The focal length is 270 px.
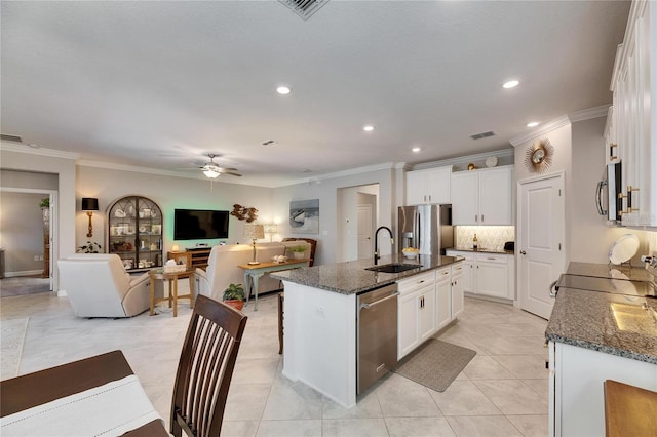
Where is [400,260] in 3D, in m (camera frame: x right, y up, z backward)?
(0.93, -0.53, -3.50)

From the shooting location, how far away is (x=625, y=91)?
1.61 metres

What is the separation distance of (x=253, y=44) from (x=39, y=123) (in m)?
3.53

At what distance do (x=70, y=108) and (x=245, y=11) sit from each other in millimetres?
2752

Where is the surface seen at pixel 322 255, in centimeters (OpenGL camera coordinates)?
(-15, -100, -730)

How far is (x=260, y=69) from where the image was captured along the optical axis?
2.31m

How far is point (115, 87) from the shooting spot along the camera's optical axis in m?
2.62

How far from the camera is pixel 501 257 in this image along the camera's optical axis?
14.7 feet

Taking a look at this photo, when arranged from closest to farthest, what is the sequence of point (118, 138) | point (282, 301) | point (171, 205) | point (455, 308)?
point (282, 301), point (455, 308), point (118, 138), point (171, 205)

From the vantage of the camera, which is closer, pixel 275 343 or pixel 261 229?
pixel 275 343

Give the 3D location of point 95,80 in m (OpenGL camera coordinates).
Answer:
(-2.11, 1.26, -2.49)

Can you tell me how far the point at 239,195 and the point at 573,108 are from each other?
24.2 ft

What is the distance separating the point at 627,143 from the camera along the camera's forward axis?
1.52m

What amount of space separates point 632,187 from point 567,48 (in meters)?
1.36

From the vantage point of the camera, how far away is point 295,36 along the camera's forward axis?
1.91 m

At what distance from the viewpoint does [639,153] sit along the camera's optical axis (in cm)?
128

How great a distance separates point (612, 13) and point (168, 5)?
2737mm

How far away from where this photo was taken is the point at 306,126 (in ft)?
12.0

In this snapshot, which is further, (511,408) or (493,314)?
(493,314)

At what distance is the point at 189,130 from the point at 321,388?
3596 mm

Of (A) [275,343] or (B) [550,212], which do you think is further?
(B) [550,212]

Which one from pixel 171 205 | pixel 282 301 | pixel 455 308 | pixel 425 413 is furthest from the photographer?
pixel 171 205

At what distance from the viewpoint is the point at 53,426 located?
0.82 meters
